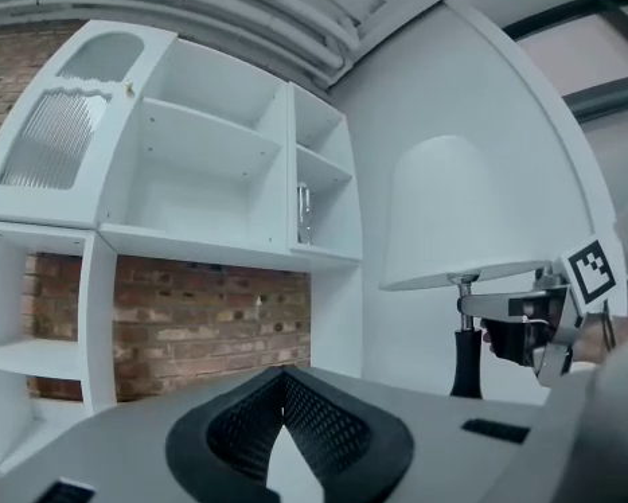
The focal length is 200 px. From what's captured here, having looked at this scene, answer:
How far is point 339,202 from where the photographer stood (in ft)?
2.478

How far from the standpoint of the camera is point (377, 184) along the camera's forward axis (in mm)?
1044

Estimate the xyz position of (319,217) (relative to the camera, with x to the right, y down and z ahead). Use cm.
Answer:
(2.4, -14.0, 82.8)

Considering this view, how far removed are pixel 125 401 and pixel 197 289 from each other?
1.430 ft

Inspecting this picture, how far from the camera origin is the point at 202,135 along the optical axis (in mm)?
449

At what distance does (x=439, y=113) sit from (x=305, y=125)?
632 mm

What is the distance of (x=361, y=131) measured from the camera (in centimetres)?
114.5

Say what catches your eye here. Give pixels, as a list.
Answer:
- shade [448, 213]

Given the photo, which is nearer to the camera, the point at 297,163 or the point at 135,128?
the point at 135,128

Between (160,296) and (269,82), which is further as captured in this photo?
(269,82)

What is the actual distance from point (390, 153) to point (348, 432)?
1160mm

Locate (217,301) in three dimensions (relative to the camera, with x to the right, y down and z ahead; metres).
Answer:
(-0.326, 0.173, 0.622)

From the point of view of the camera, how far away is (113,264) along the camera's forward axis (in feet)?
1.150

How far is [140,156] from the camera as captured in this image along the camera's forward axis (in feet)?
1.477

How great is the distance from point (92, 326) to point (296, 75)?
1721 millimetres

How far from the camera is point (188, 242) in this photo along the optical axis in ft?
1.123

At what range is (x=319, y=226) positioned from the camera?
0.821 metres

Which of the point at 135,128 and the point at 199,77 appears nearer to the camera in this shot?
the point at 135,128
